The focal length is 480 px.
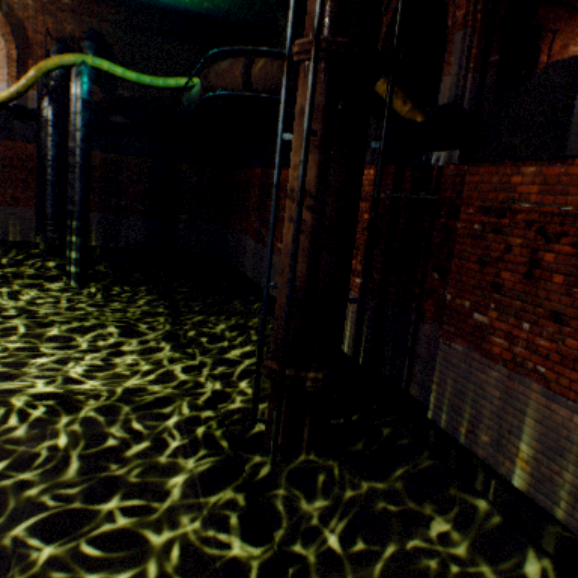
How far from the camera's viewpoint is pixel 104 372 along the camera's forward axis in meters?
10.3

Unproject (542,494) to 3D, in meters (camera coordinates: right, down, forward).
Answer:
(2.64, 2.13, 4.73)

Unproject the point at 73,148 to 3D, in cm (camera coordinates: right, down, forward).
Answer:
(-676, -450, 1632)

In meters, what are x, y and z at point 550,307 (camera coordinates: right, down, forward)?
(2.72, 0.20, 4.70)

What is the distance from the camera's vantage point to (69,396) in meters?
8.69

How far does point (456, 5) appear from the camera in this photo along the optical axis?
30.8 feet

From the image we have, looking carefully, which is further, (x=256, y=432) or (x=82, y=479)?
(x=256, y=432)

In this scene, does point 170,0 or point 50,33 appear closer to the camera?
point 170,0

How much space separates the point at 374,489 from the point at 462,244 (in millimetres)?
3283

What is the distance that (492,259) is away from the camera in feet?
18.1

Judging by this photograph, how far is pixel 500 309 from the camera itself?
17.6ft

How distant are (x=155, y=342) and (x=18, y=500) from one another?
6.05m

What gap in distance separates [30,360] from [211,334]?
377cm

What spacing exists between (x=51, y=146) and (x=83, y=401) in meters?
12.3

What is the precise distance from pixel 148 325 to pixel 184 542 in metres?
8.25

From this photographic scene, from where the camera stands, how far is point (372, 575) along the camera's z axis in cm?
476

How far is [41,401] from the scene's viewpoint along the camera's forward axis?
8.45m

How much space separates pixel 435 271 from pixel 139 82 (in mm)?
15330

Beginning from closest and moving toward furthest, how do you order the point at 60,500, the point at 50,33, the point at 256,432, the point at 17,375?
1. the point at 60,500
2. the point at 256,432
3. the point at 17,375
4. the point at 50,33

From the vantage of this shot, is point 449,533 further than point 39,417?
No

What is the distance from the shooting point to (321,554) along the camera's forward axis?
5.09 m

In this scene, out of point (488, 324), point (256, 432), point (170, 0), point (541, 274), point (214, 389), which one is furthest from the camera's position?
point (170, 0)

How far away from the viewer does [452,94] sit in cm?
956
